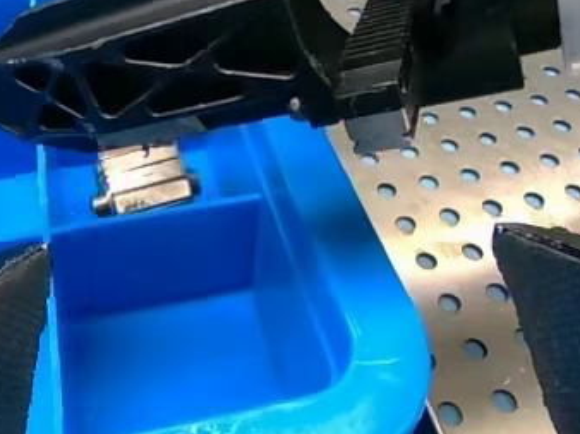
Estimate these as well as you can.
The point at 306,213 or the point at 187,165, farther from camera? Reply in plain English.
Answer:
Between the point at 306,213 and the point at 187,165, the object deeper in the scene is the point at 187,165.
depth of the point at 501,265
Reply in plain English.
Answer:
The estimated depth of the point at 501,265 from the camera is 10.8 cm.
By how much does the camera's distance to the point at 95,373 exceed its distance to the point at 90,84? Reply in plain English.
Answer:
The offset in depth of the point at 95,373 relative to the point at 90,84 is 7.7 cm.
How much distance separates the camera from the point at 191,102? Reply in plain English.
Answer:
Relative to the camera, the point at 191,102 sits at a depth of 10.8 cm.
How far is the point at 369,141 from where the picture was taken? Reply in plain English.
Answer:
From the lens, the point at 369,141 is about 11.1 cm away.
